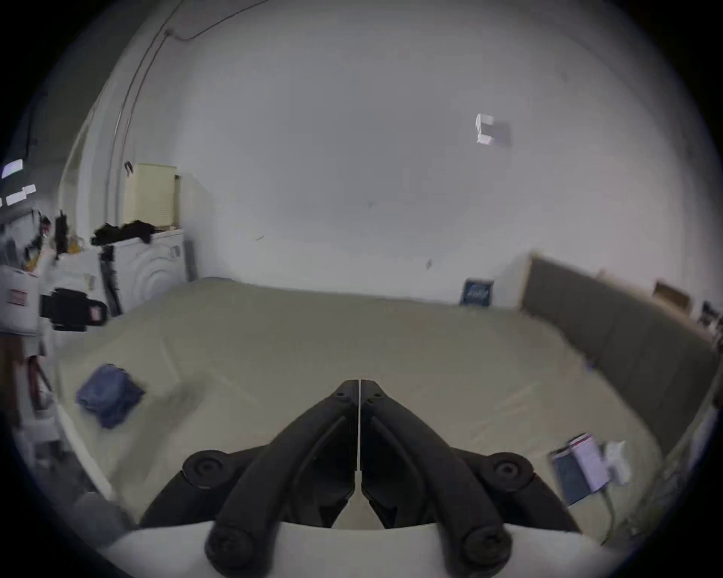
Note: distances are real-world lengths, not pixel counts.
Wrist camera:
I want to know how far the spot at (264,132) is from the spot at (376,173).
My estimate is 745mm.

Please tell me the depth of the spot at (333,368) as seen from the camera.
Approximately 590mm.

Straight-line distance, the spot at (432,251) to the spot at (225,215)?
Best guess: 1250mm.

